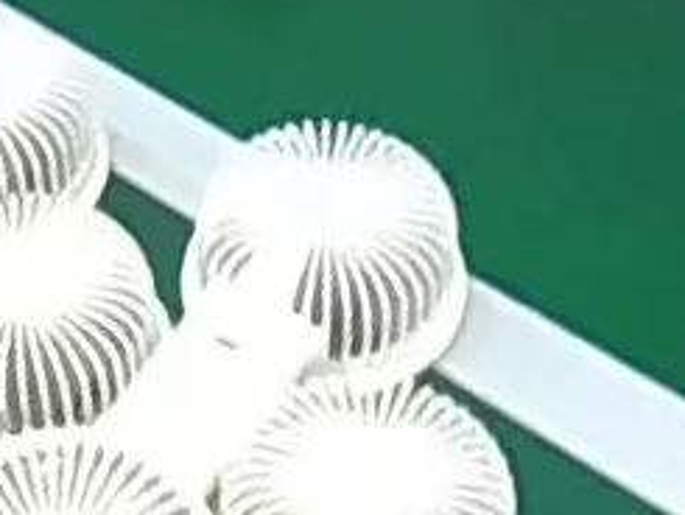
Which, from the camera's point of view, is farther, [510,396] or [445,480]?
[510,396]

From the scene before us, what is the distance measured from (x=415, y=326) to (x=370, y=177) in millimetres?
48

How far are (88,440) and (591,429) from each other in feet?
0.530

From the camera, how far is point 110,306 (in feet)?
1.723

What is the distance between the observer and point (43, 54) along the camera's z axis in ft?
1.956

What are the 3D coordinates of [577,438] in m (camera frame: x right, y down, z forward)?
(0.073, 0.057, 0.559)

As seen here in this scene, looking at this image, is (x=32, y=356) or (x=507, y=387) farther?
(x=507, y=387)

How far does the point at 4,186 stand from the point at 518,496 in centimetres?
19.5

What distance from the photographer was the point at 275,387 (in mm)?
517

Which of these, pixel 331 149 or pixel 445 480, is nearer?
pixel 445 480

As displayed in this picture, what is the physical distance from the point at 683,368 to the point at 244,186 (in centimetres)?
29.9

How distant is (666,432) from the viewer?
564 mm

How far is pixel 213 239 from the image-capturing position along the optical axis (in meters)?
0.546

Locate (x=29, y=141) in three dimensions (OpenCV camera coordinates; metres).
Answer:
(-0.103, -0.039, 0.572)

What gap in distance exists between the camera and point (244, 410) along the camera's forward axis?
511mm

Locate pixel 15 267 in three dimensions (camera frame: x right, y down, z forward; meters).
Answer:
(-0.101, 0.003, 0.533)

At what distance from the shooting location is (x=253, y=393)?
1.688 ft

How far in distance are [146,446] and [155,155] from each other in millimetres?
141

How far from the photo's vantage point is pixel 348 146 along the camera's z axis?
53.8 centimetres

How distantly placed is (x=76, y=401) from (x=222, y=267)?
63mm

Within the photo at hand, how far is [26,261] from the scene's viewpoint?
53.7cm
